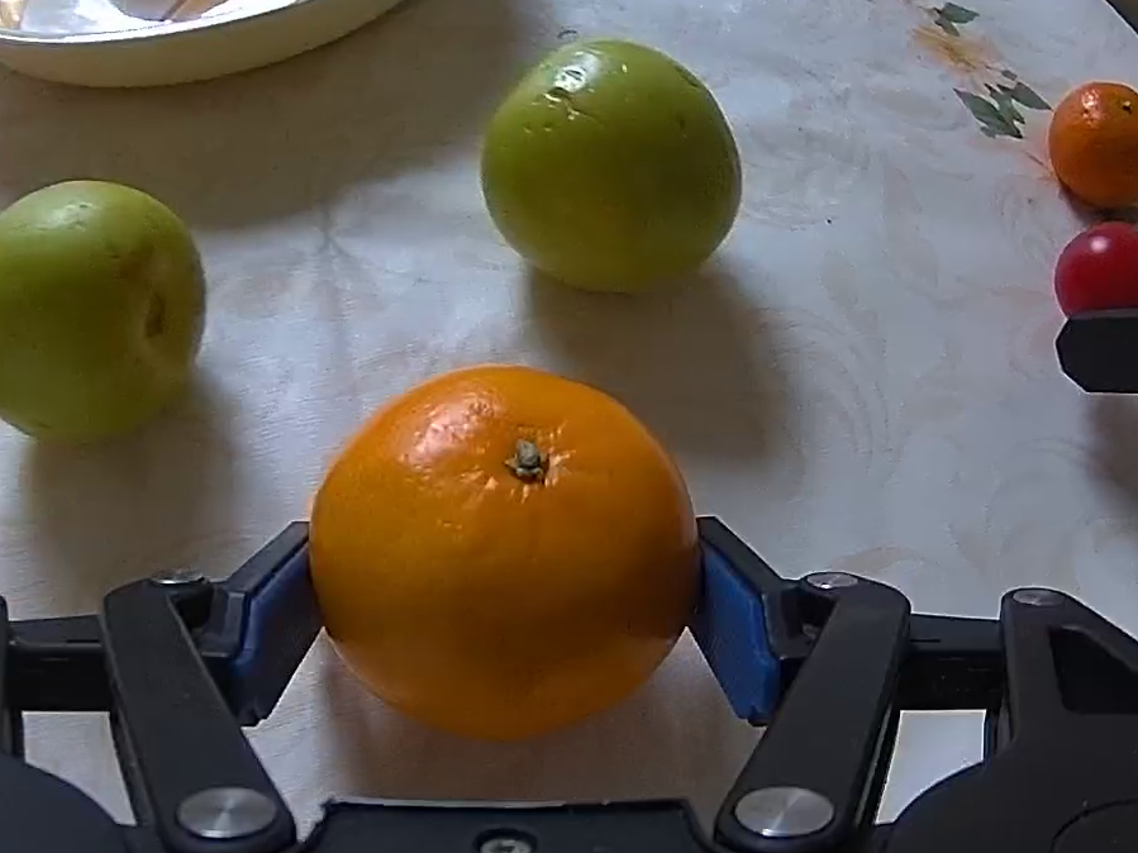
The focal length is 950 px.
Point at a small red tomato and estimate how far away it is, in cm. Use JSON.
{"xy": [1113, 267], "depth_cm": 17.9}
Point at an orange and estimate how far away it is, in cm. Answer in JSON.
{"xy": [501, 535], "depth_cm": 11.3}
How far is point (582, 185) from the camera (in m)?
0.18
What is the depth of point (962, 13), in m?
0.29
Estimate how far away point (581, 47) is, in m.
0.19
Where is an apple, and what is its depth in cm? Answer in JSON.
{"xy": [79, 290], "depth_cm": 15.3}
